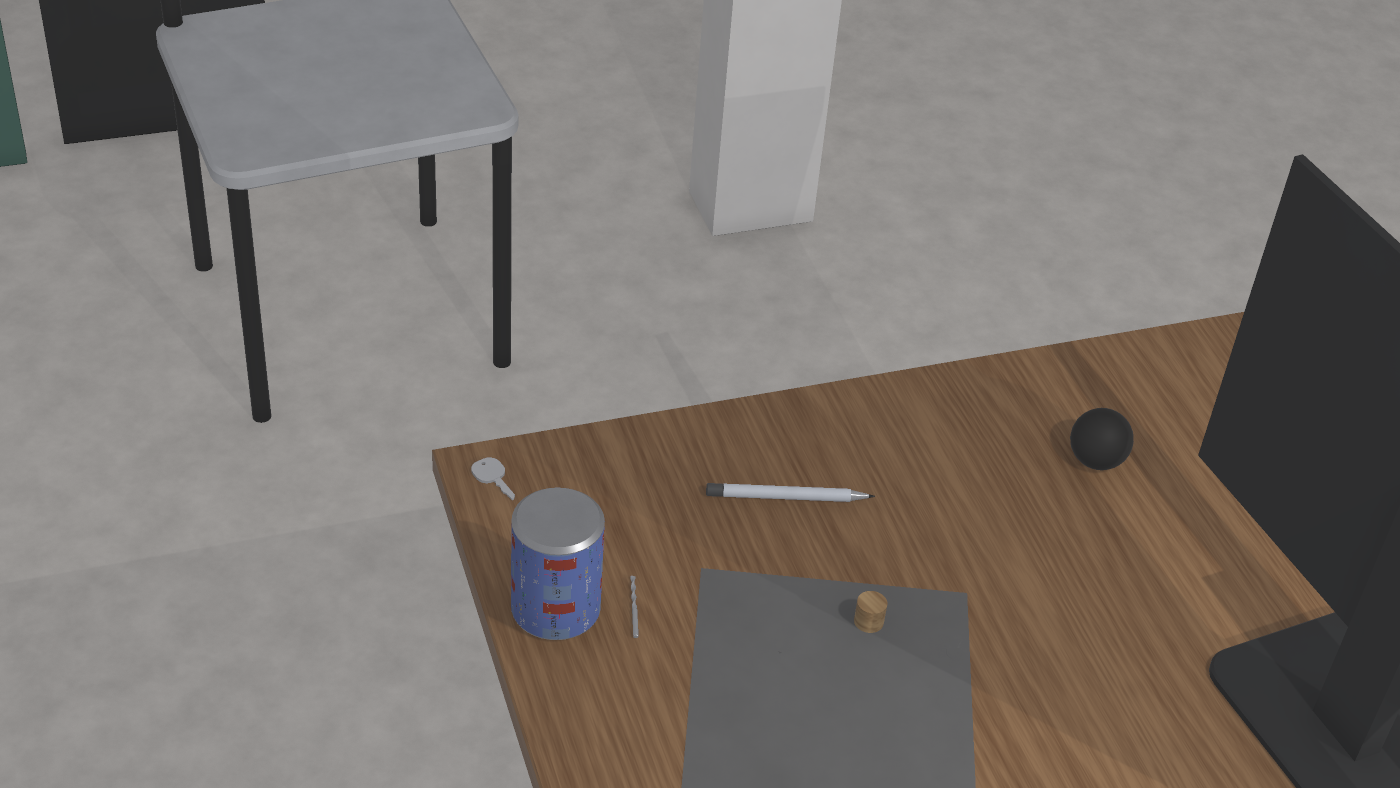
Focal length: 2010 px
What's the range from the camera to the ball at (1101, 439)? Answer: 1.80 m.
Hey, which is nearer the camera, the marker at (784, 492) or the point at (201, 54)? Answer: The marker at (784, 492).
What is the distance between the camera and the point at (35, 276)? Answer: 3.23 m.
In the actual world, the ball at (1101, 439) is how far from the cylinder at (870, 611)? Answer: 0.30 m.
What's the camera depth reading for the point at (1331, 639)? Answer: 1.69 m.
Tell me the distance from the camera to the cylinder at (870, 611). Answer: 1.66 m.
